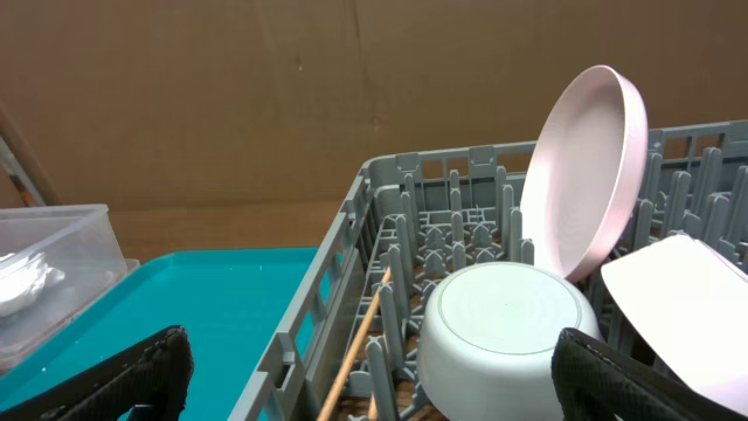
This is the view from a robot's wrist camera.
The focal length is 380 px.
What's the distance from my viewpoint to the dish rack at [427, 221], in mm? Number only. 486
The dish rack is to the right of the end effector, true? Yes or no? Yes
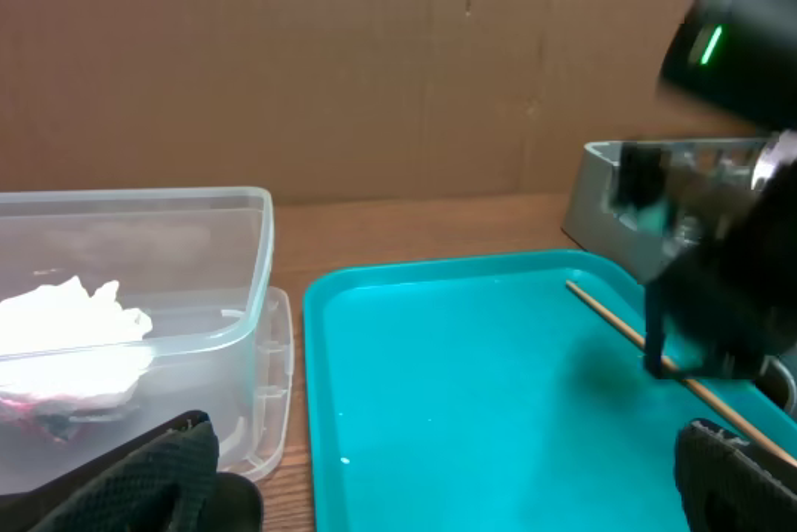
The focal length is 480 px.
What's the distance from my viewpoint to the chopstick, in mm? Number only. 399
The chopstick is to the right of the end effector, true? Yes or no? Yes
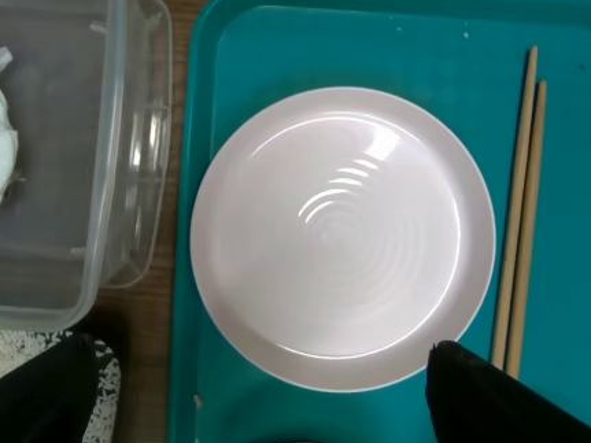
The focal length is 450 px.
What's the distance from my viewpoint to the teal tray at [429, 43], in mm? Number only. 292
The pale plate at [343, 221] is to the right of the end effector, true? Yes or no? Yes
